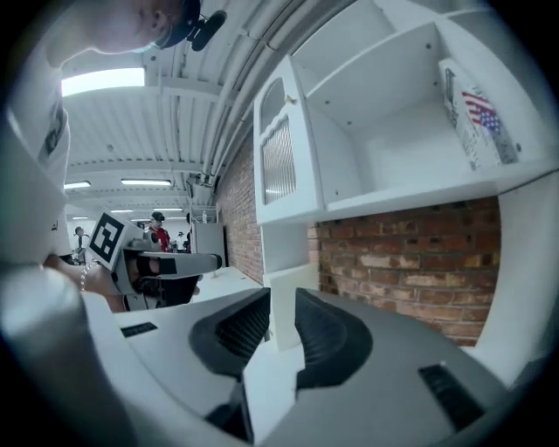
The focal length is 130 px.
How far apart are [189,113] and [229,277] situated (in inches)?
88.37

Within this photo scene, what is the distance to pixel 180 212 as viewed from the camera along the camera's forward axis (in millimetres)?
4247

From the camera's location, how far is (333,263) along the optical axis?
1.907 ft

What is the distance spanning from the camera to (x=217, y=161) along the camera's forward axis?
1941 mm

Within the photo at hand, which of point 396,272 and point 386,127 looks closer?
point 386,127

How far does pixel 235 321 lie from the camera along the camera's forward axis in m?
0.066

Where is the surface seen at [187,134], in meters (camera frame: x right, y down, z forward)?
(-1.540, -1.462, 1.629)

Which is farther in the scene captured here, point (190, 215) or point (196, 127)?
point (190, 215)

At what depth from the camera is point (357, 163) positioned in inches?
15.75

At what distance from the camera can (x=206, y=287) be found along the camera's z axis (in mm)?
1122

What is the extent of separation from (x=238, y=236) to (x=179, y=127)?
6.319ft

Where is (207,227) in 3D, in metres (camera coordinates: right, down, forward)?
(-1.328, 0.066, 2.166)

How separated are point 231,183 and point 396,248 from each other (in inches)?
83.66

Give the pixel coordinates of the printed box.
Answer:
[476,113]

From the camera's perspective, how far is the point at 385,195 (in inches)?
6.53

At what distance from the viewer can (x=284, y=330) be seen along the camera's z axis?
49.4cm

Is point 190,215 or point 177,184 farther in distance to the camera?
point 177,184

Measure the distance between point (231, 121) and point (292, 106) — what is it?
135.7cm
